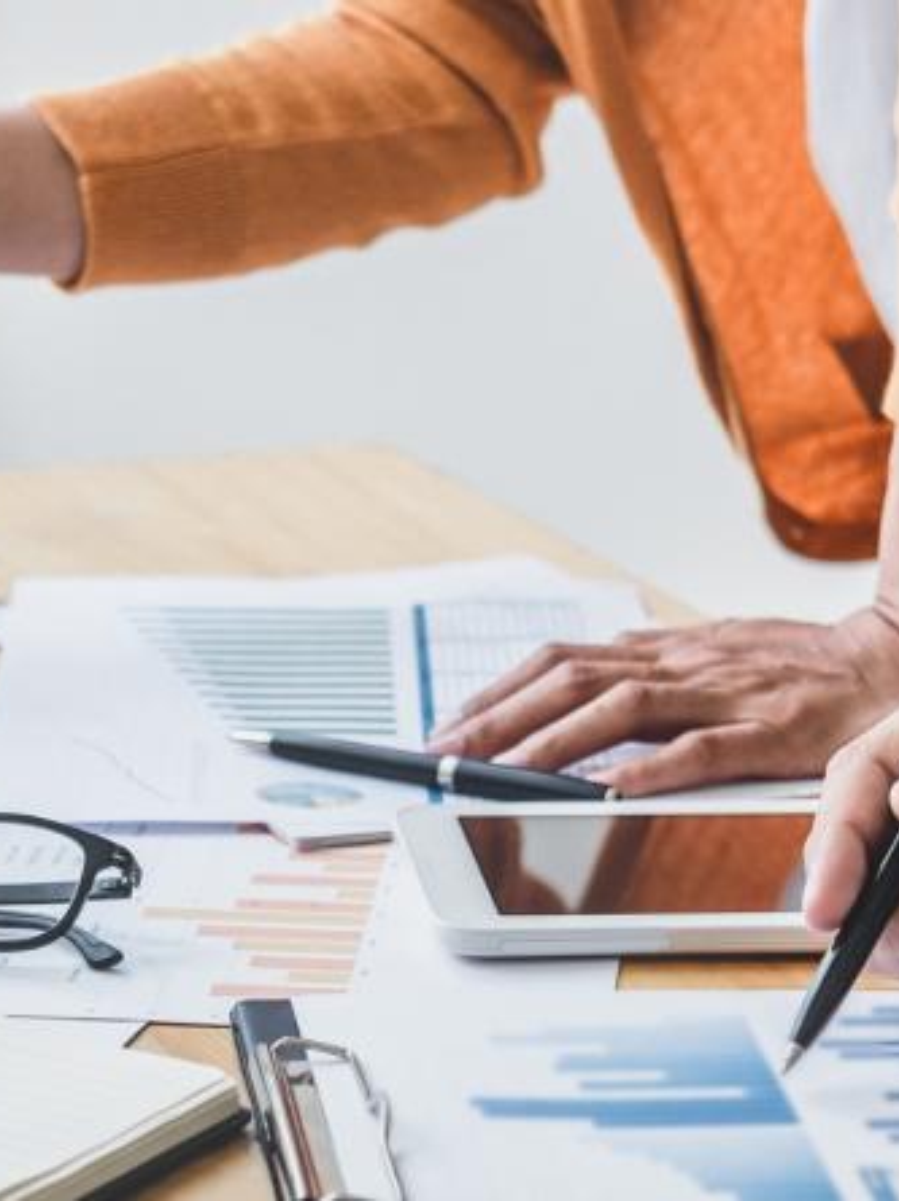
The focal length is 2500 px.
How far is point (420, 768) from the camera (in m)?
1.03
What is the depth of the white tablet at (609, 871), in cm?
89.0
